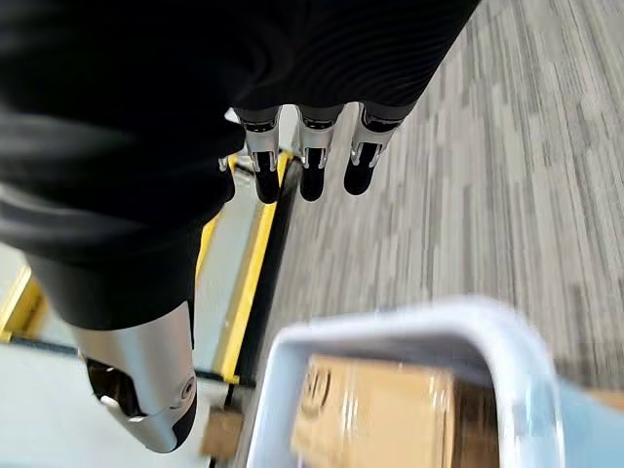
Measured from the camera, the point at (575, 229) is 58.6 centimeters away.
Of the point at (167, 251) and the point at (179, 385), the shallower in depth is the point at (167, 251).
Measured point to point, the point at (567, 194) and the point at (179, 385) are 79.6 centimeters apart.
Checking the point at (311, 443) against the point at (567, 194), the farther from the camera turns out to be the point at (567, 194).
The camera is separated from the point at (122, 348) by 7.2 centimeters.
The range from the camera to the point at (157, 243) is 6.1 centimeters.
